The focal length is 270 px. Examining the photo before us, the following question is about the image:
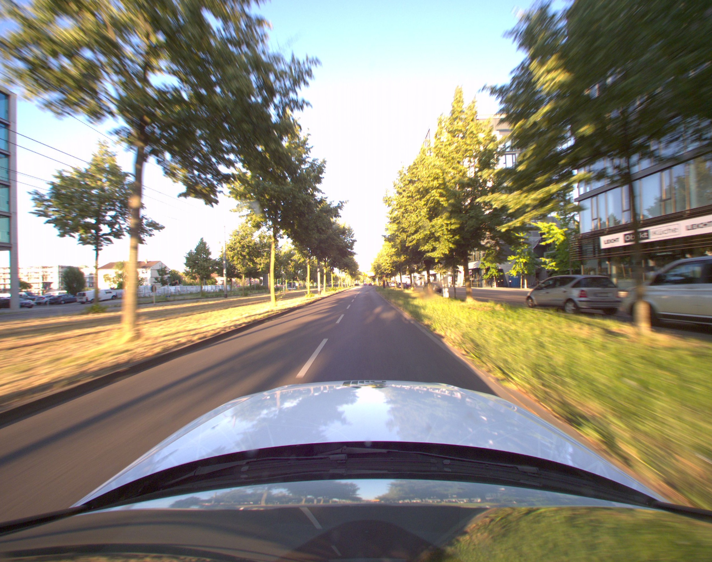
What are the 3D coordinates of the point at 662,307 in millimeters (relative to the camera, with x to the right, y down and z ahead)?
(8148, 738, 7189)

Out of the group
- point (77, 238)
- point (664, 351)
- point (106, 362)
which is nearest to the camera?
point (106, 362)

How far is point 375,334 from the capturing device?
7.70m

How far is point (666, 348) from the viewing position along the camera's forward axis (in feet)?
16.3

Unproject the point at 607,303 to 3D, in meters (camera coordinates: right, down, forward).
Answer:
(9.22, 0.90, 9.96)

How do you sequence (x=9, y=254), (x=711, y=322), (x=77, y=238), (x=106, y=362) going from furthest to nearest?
(x=9, y=254) > (x=77, y=238) > (x=711, y=322) > (x=106, y=362)

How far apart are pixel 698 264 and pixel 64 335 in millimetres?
17548

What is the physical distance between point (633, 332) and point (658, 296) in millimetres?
2319

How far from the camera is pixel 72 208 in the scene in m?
14.7

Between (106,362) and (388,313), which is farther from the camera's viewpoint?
(388,313)

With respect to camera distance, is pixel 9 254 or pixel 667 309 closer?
pixel 667 309

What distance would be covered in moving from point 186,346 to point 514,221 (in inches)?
346

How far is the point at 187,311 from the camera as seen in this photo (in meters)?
15.1

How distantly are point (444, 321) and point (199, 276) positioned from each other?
49180 mm

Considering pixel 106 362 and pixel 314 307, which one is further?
pixel 314 307

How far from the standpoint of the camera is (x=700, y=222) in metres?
14.7

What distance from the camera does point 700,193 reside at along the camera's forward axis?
16793 millimetres

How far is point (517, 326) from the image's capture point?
25.2 feet

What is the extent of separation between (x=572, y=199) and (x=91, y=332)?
1429cm

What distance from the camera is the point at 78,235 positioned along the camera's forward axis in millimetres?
15470

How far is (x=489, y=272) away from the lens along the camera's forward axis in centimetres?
4105

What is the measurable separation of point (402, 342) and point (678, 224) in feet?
67.4

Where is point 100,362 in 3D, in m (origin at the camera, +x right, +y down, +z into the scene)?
(-4.47, 1.41, 4.58)
